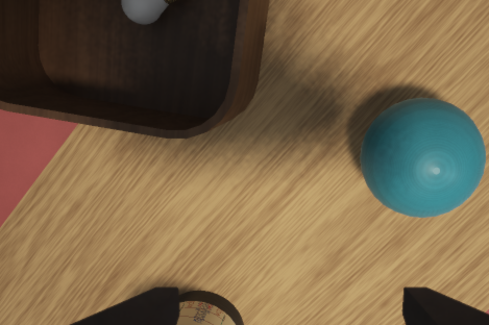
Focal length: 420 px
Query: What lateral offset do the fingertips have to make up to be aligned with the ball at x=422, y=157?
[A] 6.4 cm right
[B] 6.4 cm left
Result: [A]
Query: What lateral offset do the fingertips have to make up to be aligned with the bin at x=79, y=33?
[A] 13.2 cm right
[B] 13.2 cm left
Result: [B]
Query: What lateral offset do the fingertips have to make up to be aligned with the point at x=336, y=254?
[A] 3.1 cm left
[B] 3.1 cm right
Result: [B]
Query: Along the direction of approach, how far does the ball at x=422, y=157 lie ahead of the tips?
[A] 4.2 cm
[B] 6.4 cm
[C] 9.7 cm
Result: [C]
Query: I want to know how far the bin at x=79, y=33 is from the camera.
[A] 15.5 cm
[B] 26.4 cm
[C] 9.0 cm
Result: [B]
